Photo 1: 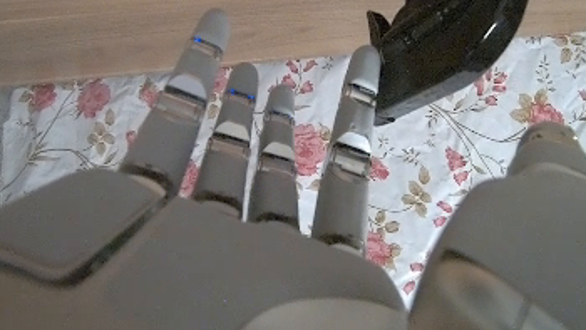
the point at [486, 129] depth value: 573 mm
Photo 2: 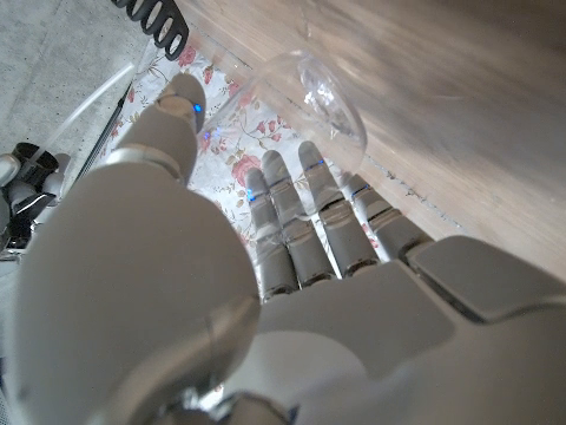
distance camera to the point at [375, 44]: 98 mm
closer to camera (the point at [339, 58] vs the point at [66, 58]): the point at [339, 58]
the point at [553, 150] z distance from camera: 77 mm
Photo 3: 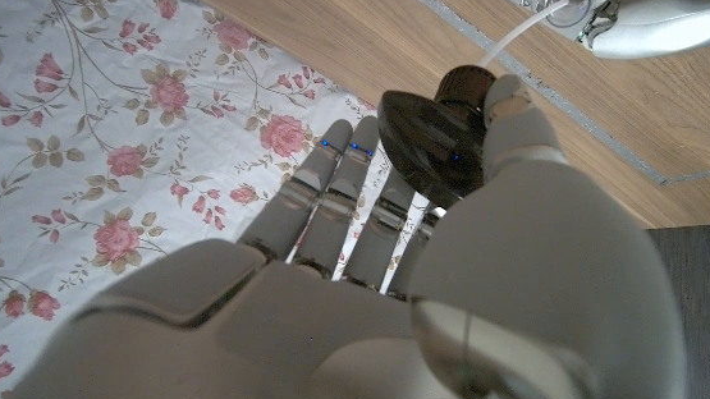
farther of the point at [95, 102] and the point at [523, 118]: the point at [95, 102]
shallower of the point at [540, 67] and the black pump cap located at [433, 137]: the black pump cap located at [433, 137]
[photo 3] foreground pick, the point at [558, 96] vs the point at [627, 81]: the point at [627, 81]
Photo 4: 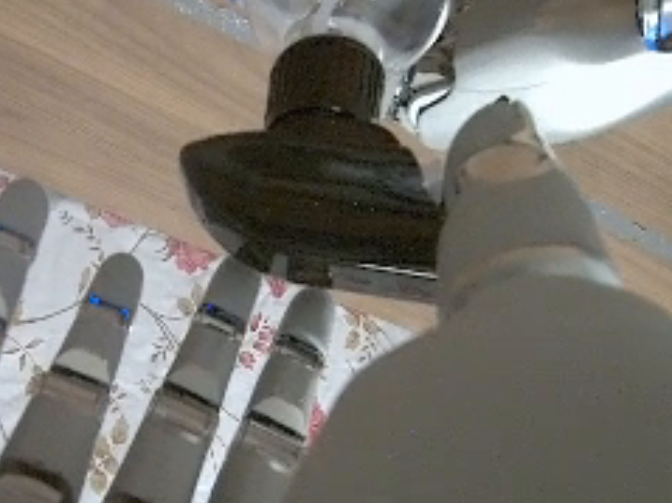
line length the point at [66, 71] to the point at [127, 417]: 293 mm
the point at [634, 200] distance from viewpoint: 552 mm
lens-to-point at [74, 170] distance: 547 mm
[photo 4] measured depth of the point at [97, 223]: 606 mm
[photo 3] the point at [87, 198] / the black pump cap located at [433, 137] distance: 579 mm
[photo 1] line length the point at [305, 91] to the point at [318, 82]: 26 mm
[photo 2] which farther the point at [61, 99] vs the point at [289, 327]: the point at [61, 99]
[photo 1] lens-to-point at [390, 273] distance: 564 mm
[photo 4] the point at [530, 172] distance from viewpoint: 101 mm
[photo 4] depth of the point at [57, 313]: 558 mm
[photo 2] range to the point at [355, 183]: 139 mm
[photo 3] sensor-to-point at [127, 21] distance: 533 mm
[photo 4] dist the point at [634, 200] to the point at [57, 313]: 487 mm
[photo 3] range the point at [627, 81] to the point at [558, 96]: 84 mm
